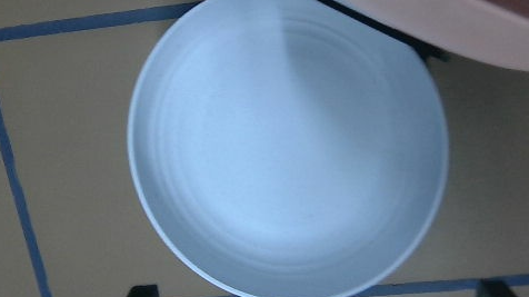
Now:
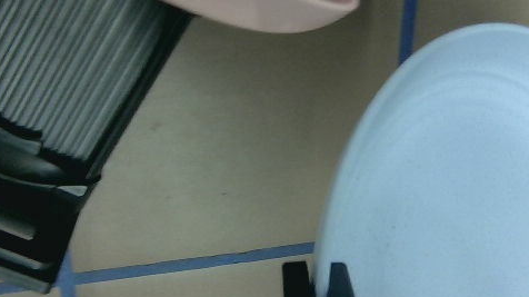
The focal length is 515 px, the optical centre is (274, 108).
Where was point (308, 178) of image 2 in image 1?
out of view
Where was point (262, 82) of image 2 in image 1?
[486, 118]
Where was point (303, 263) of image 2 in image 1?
on the gripper
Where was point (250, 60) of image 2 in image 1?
[473, 98]
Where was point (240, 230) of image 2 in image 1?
[467, 259]
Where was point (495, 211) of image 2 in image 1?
out of view
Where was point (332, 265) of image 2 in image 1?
on the gripper
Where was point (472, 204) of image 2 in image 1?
out of view
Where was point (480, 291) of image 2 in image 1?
out of view
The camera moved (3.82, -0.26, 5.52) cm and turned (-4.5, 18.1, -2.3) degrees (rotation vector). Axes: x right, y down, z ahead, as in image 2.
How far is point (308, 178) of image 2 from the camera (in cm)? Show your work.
Same point in image 1: out of view, so can't triangulate
Estimated depth: about 38.1 cm
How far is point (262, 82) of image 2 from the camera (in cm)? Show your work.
Same point in image 1: (486, 118)
Lens distortion: small
Corrected for the turn = (486, 118) rotated by (4.5, -18.1, 2.3) degrees = (313, 83)
Shift in x = 313 - 262 = 51 px
Pixels from centre = 313 - 274 = 39 px
Depth = (focal length * move right - pixels from centre * move ahead) / shift = (515 * 3.82 - 39 * 5.52) / 51 = (1967.3 - 215.28) / 51 = 1752.02 / 51 = 34.4 cm
